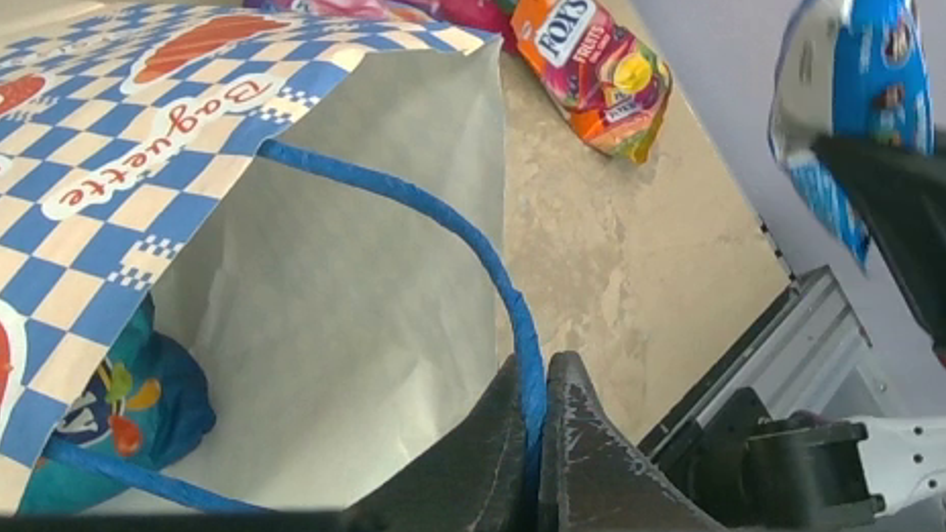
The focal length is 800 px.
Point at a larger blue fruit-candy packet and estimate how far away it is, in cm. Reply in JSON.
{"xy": [853, 74], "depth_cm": 21.8}
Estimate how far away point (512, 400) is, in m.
0.116
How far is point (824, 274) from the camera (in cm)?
82.5
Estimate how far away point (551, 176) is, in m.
0.645
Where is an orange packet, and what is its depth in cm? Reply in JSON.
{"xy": [608, 84], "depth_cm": 66.8}
